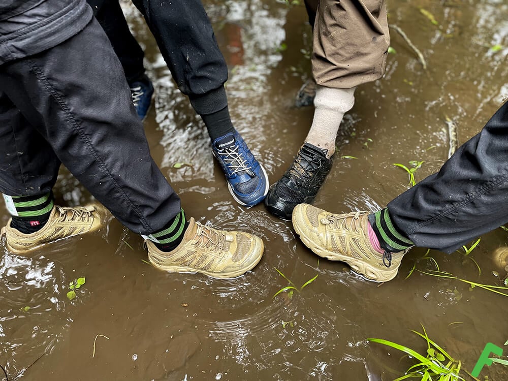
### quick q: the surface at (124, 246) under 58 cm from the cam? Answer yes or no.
No

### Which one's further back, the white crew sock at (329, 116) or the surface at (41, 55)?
The white crew sock at (329, 116)

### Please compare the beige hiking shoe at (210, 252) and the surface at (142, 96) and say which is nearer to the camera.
The beige hiking shoe at (210, 252)

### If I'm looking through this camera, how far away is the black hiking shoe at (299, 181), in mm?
1065 mm

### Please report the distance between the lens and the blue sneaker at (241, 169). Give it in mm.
1091 mm

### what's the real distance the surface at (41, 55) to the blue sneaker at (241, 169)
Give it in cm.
56.2 cm

